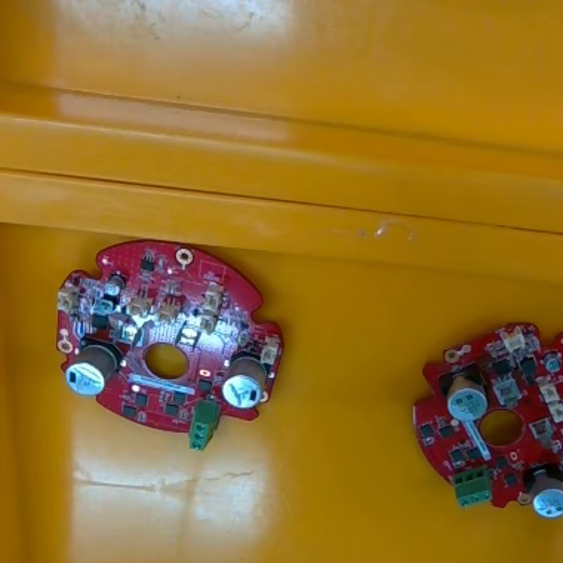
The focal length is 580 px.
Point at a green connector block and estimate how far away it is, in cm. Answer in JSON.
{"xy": [206, 418], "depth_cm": 24.8}
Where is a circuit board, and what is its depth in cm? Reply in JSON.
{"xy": [562, 405], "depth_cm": 24.8}
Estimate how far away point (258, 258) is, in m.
0.234
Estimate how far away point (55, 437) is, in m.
0.266
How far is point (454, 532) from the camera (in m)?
0.288
